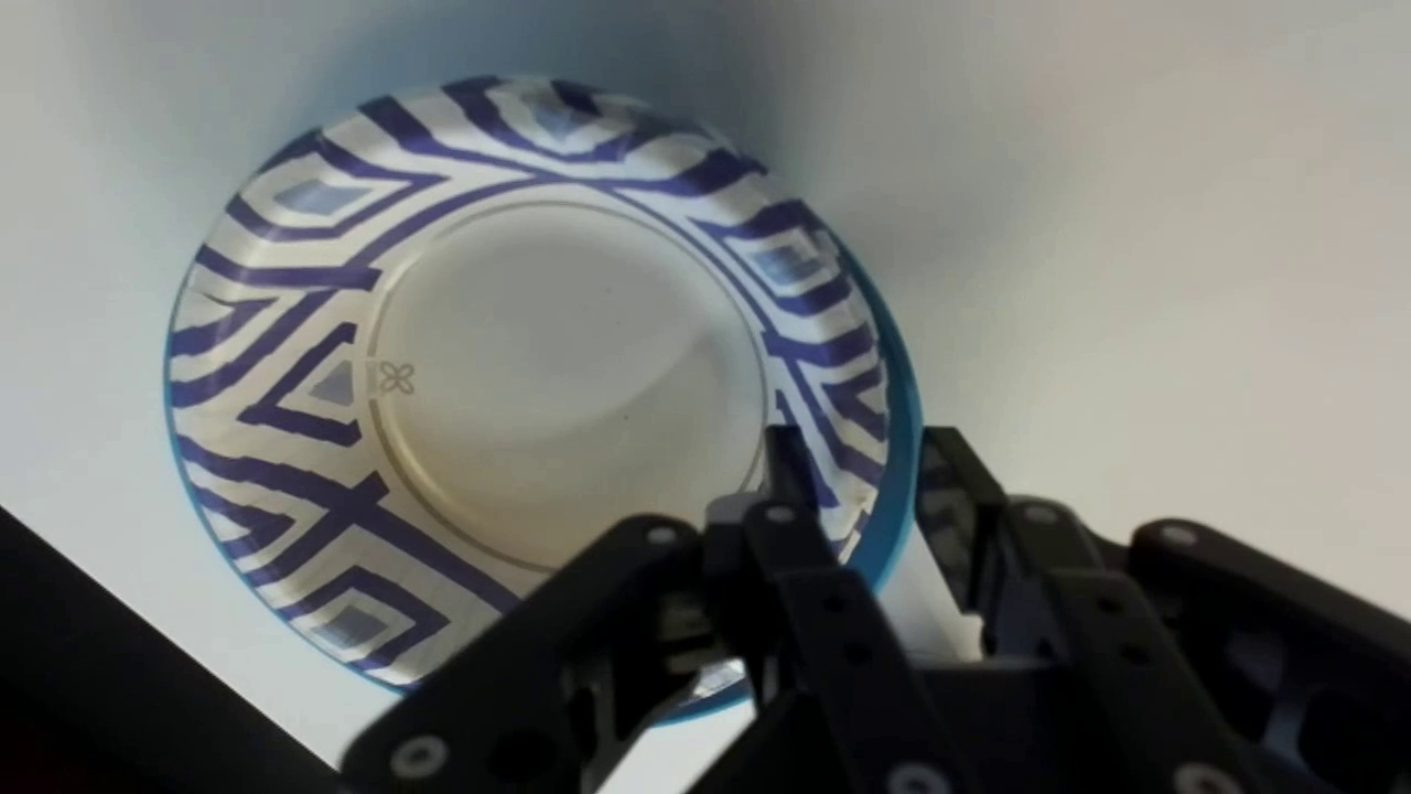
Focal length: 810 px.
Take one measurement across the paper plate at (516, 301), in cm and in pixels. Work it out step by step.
True size ≈ 14.9 cm
Edge pixels: (173, 440), (871, 288)
Size in the image = √((871 − 173)² + (440 − 288)²) = 714 px
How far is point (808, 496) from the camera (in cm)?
15.1
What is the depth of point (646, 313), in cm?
20.2
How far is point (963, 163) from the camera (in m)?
0.218
